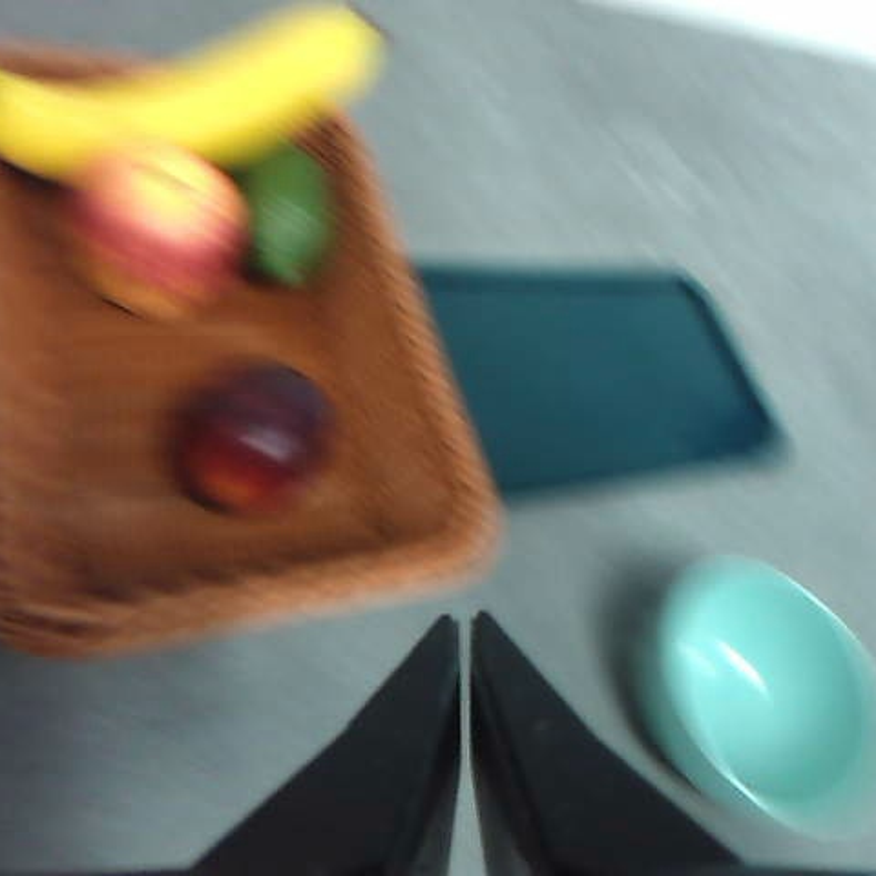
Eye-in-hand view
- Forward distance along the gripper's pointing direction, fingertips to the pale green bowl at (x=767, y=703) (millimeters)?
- Roughly 257mm.
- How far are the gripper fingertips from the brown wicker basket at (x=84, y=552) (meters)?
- Roughly 0.262m.
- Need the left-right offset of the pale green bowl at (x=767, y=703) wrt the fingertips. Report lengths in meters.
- Right: 0.157m.
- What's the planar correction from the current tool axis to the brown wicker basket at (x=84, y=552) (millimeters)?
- Left: 154mm; down: 89mm.
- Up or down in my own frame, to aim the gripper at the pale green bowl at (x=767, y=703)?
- Down.
